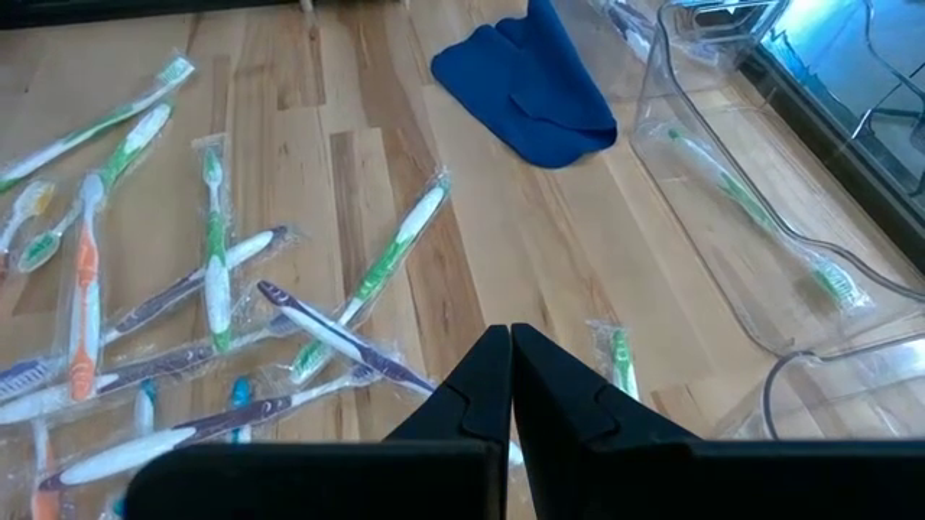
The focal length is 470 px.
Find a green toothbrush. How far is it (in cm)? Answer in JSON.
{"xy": [833, 279], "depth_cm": 32.5}
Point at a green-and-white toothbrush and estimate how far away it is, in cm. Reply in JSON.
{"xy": [213, 172], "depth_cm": 36.2}
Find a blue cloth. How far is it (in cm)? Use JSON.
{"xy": [512, 72], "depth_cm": 44.6}
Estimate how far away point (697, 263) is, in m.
0.334
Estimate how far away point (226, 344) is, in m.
0.273
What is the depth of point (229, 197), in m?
0.355
